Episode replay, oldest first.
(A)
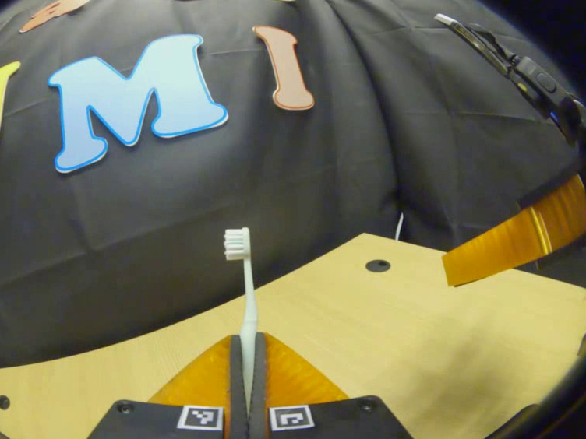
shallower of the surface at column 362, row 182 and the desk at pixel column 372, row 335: The desk at pixel column 372, row 335
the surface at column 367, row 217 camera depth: 86.4cm
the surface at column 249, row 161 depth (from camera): 59.4cm
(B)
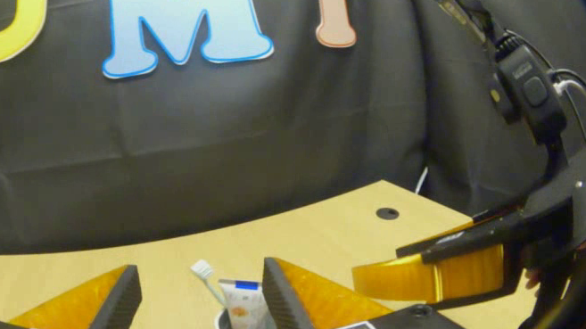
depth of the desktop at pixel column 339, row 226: 67.5cm
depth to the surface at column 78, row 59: 46.6cm
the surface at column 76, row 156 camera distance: 51.5cm
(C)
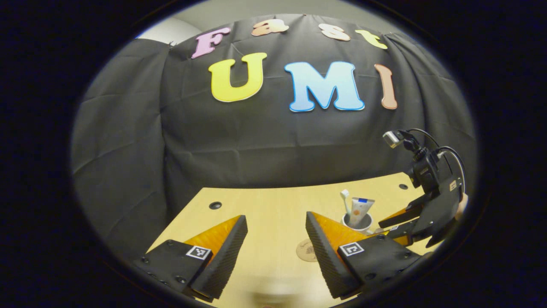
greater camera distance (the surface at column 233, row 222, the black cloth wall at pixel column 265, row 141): The black cloth wall at pixel column 265, row 141
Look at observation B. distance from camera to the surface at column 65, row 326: 5.9cm
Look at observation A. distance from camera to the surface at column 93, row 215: 40.3cm
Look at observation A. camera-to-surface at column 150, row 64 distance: 43.0cm
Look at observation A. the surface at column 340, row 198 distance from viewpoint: 78.0cm
